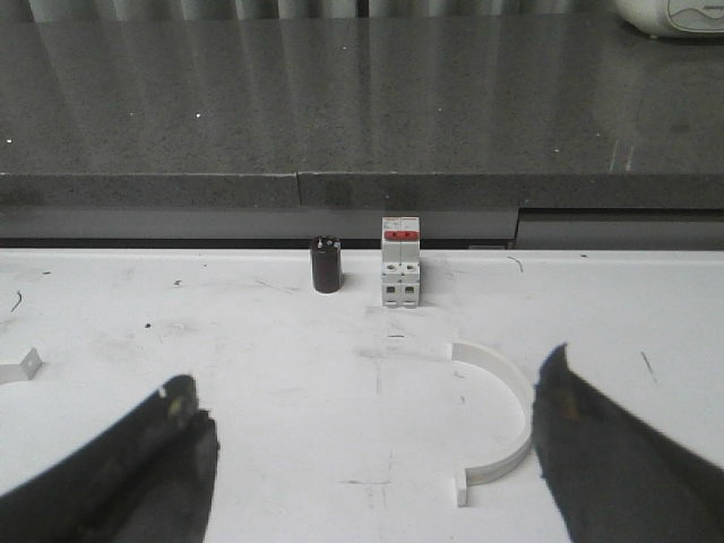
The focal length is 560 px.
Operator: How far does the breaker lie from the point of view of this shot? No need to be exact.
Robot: It's about 20 inches away.
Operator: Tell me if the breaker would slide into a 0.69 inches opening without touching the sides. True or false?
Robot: false
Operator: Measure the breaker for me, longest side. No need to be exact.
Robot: 3 inches, roughly.
